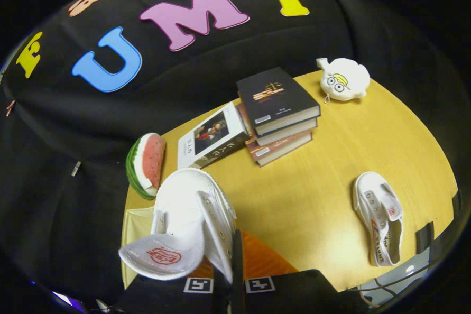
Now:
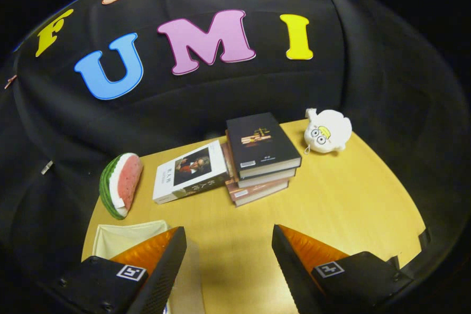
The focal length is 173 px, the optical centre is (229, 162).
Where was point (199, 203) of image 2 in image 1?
[222, 169]
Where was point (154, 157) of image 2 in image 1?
[174, 132]
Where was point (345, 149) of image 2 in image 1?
[367, 95]
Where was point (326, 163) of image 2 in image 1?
[349, 111]
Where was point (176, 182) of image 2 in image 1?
[197, 151]
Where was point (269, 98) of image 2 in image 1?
[277, 55]
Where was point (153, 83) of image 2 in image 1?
[154, 64]
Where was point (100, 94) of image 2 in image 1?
[106, 88]
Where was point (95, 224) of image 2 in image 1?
[126, 210]
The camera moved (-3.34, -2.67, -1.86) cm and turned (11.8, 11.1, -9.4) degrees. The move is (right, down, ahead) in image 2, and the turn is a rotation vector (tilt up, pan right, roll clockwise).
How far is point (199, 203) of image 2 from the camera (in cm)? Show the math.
In image 1: (222, 169)
Lens distortion: too large to triangulate
Depth by eye ≈ 49.3 cm
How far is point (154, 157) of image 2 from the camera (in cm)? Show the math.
In image 1: (174, 132)
Lens distortion: too large to triangulate
Depth by eye ≈ 74.5 cm
